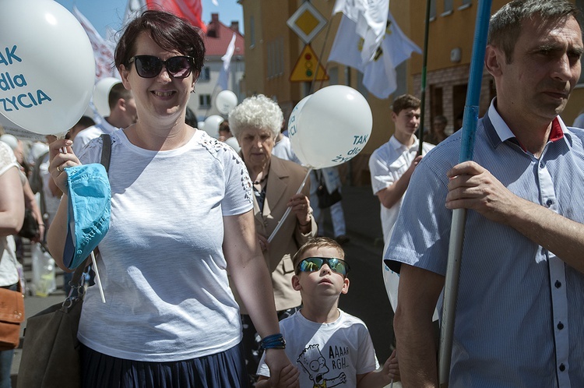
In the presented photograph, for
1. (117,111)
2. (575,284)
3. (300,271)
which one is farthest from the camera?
(117,111)

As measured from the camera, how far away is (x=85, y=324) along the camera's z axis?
2514mm

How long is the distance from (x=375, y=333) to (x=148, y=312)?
13.2 feet

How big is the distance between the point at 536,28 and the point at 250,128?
2.44 meters

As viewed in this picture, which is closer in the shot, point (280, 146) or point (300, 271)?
point (300, 271)

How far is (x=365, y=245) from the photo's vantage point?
1159cm

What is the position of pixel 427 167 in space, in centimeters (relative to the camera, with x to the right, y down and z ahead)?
(42, -8, 216)

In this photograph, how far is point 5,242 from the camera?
3.63 metres

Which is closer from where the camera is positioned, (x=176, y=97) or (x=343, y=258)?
(x=176, y=97)

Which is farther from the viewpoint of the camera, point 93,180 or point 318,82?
point 318,82

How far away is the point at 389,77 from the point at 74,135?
3.90 meters

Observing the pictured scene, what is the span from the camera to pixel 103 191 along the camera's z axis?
2285 mm

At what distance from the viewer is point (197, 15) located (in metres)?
9.00

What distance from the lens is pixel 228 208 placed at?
2.64 meters

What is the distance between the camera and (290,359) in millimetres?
3275

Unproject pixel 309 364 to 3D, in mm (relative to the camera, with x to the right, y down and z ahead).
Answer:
(80, 774, 3219)

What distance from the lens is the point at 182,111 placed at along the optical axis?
2.60 meters

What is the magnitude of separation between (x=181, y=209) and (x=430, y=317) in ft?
3.03

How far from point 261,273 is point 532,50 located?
1.28 metres

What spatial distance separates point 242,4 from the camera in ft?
137

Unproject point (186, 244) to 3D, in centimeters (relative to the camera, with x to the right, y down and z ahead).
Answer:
(-36, 17, 243)

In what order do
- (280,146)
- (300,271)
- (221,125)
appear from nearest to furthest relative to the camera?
(300,271)
(280,146)
(221,125)

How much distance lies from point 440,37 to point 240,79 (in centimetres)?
3645
